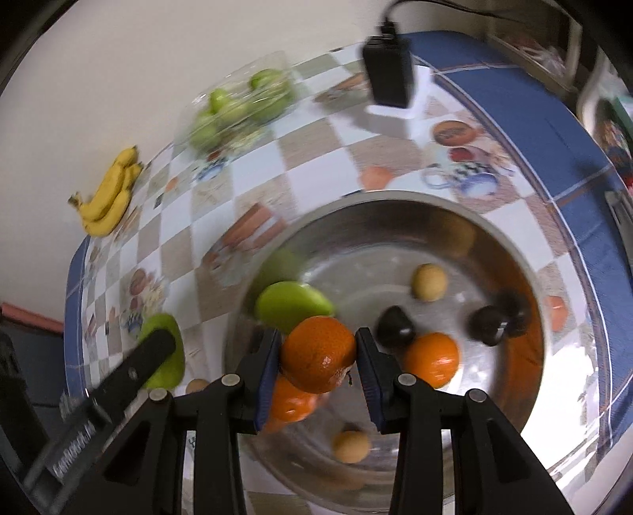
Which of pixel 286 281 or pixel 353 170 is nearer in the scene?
pixel 286 281

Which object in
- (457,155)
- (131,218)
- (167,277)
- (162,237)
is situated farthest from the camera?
(131,218)

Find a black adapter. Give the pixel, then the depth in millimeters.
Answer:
[390,75], 147 millimeters

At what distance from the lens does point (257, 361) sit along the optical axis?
0.303 feet

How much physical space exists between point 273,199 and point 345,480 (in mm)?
262

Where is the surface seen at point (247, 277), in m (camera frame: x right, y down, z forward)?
(-0.053, 0.004, 0.183)

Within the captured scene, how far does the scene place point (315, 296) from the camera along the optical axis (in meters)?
0.17

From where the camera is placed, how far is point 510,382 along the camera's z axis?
119 mm

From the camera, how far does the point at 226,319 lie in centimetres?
22.0

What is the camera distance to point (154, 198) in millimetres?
333

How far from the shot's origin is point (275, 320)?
168 millimetres

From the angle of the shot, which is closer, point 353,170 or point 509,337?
point 509,337

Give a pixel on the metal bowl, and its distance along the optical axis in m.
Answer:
(510,245), 0.122 m

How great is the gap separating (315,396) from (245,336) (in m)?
0.07

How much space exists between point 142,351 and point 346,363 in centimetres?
11.1

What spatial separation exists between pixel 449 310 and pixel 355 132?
199 mm

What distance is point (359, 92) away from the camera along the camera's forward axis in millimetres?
243

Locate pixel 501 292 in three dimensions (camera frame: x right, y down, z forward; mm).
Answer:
(132, 14, 135)

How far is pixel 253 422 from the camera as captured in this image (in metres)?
0.07
